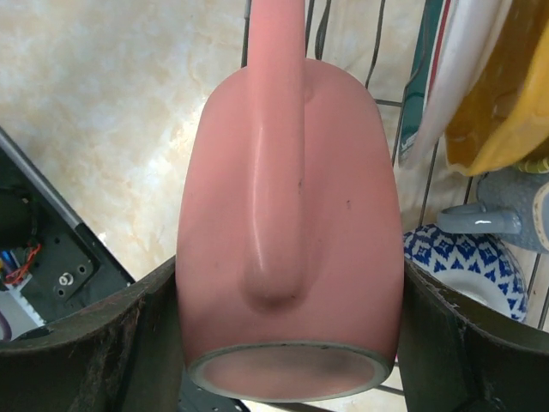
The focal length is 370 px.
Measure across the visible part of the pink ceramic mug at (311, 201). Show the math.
Physical size: about 6.5 cm
Edges: (182, 201), (398, 201)
Size in the image = 398 - 182 = 216 px
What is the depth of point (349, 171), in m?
0.106
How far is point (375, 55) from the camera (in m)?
0.302
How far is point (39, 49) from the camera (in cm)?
36.5
